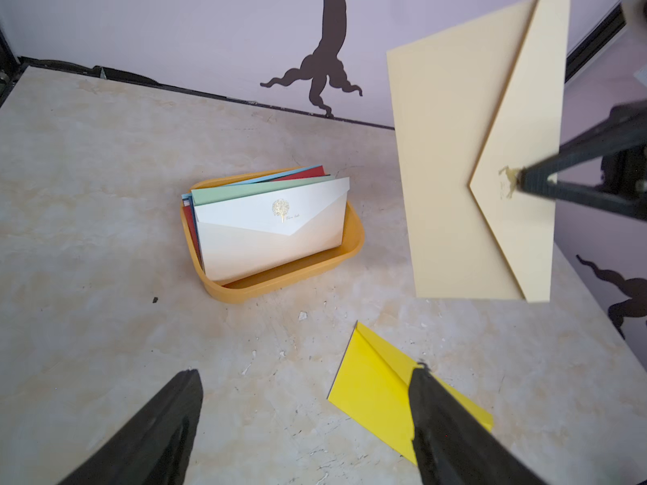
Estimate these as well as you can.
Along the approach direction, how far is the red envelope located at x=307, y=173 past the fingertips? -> 35.5 cm
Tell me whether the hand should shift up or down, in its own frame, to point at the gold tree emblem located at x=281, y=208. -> down
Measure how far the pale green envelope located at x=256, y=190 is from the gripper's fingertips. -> 29.2 cm
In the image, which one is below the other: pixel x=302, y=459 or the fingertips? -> pixel x=302, y=459
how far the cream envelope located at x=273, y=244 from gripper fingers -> 28.0 cm
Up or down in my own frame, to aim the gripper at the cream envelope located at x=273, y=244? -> down
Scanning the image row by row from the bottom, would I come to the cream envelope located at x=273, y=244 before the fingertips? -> no
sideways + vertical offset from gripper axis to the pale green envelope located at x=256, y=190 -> 5.7 cm left, then 3.0 cm down
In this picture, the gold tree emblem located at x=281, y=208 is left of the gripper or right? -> left
